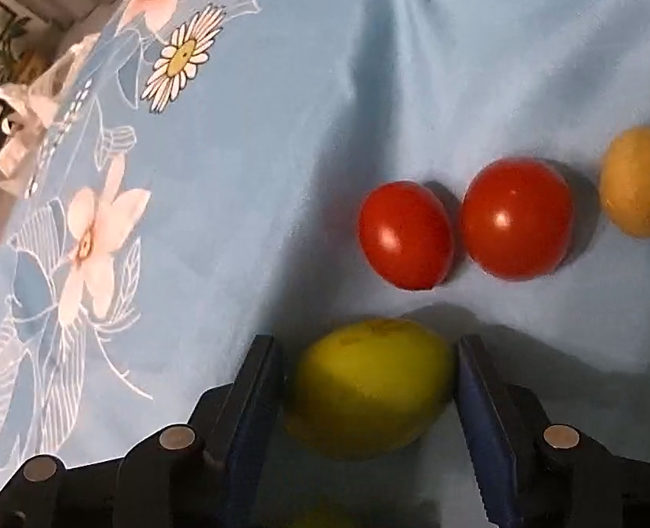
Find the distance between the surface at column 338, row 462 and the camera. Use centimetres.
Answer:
Roughly 13.1 centimetres from the viewpoint.
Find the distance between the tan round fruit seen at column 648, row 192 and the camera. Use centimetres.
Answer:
Roughly 8.9 centimetres from the viewpoint.
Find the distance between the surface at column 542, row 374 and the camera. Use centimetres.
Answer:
Roughly 11.1 centimetres from the viewpoint.
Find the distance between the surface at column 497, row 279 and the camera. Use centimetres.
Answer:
Roughly 12.5 centimetres from the viewpoint.
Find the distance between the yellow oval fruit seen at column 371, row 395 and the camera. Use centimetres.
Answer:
Roughly 10.4 centimetres from the viewpoint.
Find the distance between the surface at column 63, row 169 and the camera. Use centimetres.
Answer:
Roughly 28.3 centimetres from the viewpoint.
